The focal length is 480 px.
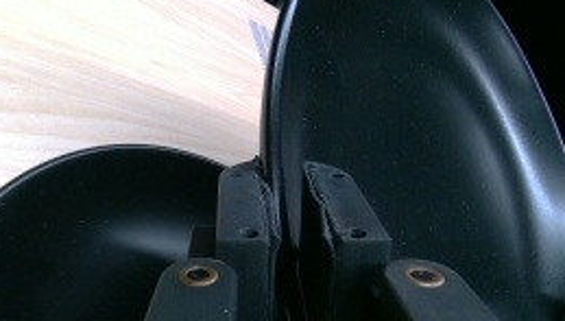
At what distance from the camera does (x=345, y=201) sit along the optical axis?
0.090 meters

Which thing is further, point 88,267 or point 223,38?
point 223,38

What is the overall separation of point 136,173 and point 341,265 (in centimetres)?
13.7

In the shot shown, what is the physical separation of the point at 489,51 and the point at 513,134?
0.135ft

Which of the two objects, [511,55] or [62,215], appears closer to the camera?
[62,215]

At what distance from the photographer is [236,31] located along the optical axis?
41.9cm

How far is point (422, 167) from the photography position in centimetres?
20.3

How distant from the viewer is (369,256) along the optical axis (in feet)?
0.253

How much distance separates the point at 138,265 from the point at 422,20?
0.161 metres

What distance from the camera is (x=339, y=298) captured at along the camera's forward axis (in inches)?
3.08

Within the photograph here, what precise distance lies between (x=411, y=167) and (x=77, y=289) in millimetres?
139

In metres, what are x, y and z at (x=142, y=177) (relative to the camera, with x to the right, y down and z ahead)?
(-0.059, 0.007, 0.197)

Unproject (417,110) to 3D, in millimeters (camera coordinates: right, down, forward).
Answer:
(57, -21, 209)

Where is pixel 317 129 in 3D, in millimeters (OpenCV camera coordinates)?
(12, -10, 167)

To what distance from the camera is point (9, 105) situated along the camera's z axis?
8.35 inches

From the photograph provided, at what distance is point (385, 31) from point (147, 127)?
0.142 meters

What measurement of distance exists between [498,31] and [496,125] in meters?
0.044

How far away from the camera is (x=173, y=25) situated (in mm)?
353

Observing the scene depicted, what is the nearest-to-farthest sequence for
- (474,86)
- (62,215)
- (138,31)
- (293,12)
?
1. (293,12)
2. (62,215)
3. (474,86)
4. (138,31)

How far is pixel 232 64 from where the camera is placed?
1.246ft

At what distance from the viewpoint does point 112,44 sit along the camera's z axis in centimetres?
29.0

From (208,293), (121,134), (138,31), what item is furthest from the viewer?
(138,31)

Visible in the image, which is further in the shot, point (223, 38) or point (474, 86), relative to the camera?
point (223, 38)
